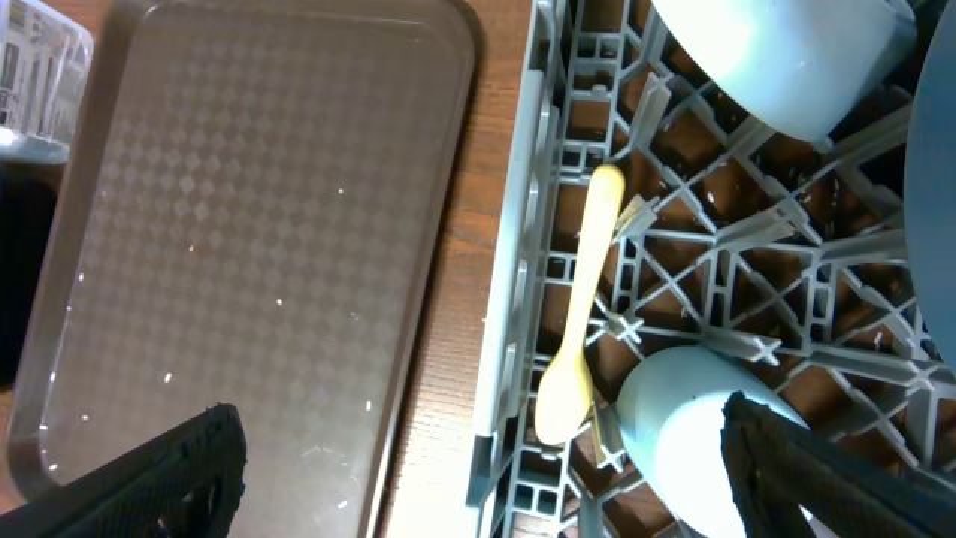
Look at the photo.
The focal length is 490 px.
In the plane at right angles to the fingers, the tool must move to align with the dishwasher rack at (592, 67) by 7.0 centimeters right and 5.9 centimeters up.
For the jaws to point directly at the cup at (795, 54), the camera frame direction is up.
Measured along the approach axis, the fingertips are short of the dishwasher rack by 24.2 centimeters.
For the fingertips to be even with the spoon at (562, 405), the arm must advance 13.9 centimeters.
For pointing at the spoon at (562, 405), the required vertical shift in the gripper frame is down.
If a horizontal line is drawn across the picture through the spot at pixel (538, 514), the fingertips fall above it.
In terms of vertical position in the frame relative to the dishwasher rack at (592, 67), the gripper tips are further down.
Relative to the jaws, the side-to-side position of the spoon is 4.8 centimeters right.
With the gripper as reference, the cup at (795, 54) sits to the right.
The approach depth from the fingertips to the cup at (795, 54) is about 12.8 centimeters.
